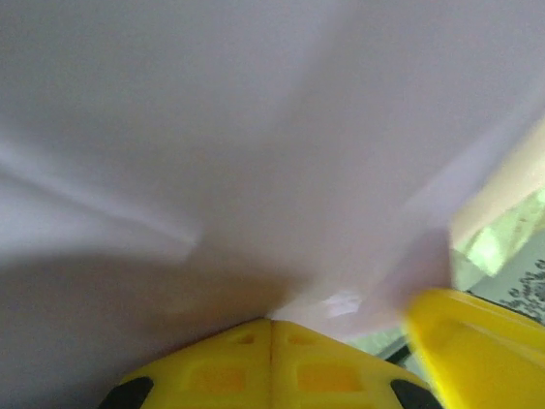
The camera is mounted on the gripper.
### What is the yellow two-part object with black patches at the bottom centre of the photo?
It is the robot's or hand-held tool's gripper, with its two fingers together.

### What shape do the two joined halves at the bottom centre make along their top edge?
They make a shallow peak, like a low triangle with a blunt tip.

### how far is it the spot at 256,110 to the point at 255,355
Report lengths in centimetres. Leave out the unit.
4.5

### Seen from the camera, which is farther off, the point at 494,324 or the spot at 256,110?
point at 494,324

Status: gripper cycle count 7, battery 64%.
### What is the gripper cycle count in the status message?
The gripper cycle count is 7.

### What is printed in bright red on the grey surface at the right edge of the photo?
The print on the grey surface is dark, not bright red.

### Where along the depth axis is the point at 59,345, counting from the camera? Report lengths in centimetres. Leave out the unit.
5.9

